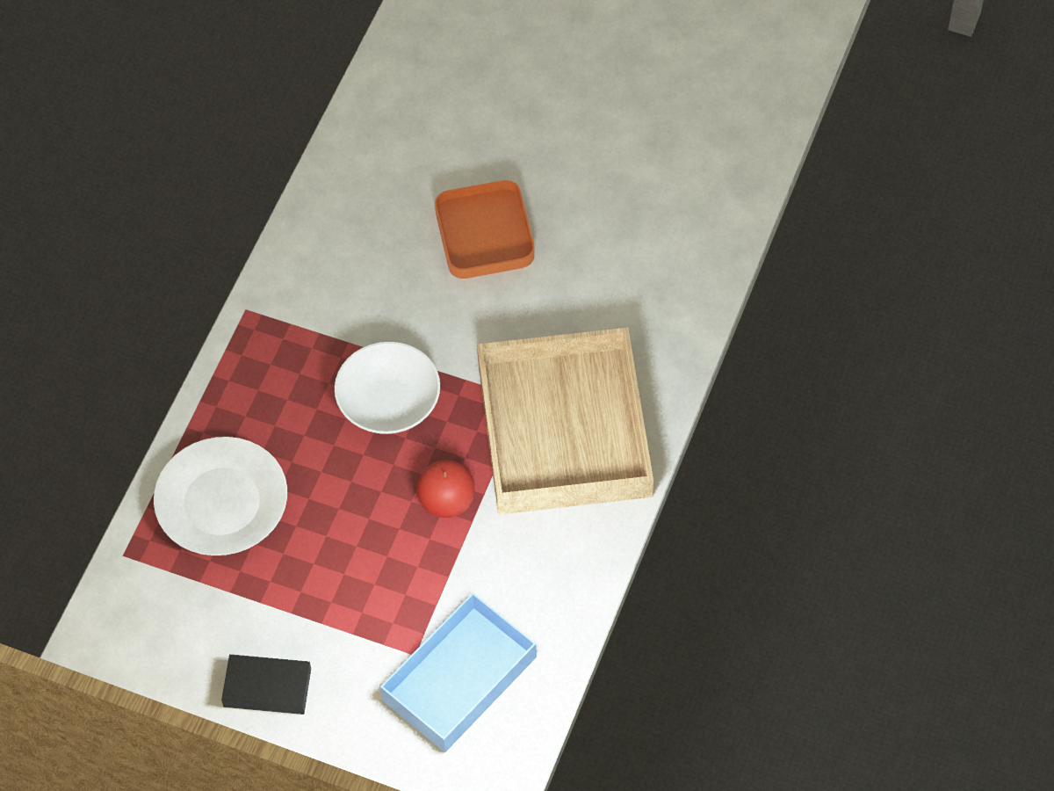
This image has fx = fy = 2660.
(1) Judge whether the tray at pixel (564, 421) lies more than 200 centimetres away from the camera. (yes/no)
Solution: yes
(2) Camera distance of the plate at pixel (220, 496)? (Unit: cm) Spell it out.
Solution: three hundred sixty-four centimetres
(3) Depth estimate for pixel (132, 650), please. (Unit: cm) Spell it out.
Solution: three hundred fifty-three centimetres
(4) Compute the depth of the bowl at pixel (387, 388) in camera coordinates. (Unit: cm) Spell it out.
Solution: three hundred seventy-two centimetres
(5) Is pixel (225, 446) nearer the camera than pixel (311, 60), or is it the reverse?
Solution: pixel (225, 446)
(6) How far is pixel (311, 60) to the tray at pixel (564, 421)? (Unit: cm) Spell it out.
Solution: one hundred sixty centimetres
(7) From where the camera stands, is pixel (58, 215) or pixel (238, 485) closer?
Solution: pixel (238, 485)
